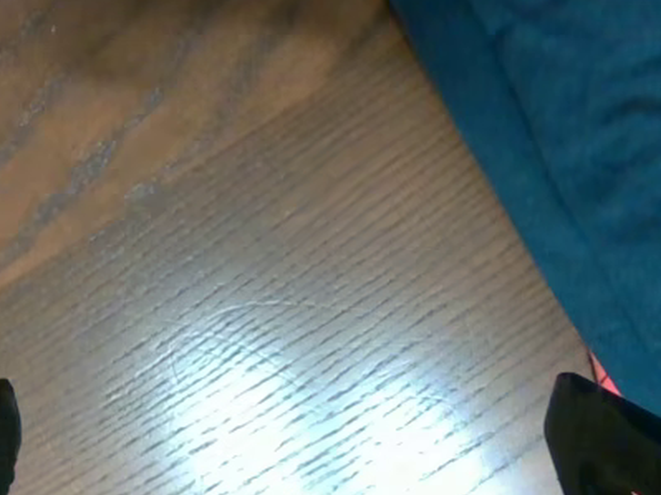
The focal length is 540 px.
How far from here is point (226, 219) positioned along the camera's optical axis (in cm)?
18.0

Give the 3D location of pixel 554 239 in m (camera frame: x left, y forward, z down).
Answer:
(-0.072, 0.182, -0.003)

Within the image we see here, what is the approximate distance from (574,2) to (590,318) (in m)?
0.10

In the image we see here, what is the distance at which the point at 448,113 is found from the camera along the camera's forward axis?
0.582 ft

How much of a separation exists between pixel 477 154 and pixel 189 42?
0.10 m

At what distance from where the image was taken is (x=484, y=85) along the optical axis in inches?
6.68

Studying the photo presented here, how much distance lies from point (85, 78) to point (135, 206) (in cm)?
4.4

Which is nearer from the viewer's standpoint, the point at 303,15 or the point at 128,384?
the point at 303,15

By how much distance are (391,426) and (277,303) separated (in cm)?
6.4

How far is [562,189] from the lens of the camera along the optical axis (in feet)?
0.58

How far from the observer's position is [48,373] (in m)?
0.19

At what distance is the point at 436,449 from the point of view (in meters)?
0.21

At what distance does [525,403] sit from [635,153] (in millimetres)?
95

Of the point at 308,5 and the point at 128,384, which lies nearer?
the point at 308,5

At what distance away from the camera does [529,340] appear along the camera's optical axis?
7.87 inches

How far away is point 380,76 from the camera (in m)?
0.17

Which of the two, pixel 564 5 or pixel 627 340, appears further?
pixel 627 340

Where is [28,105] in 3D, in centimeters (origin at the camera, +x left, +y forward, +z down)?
(9.9, 16.5, -4.7)

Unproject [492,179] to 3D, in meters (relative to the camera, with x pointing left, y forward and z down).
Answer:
(-0.052, 0.179, -0.022)

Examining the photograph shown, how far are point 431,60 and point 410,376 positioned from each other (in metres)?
0.11

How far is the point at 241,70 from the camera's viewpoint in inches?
6.64
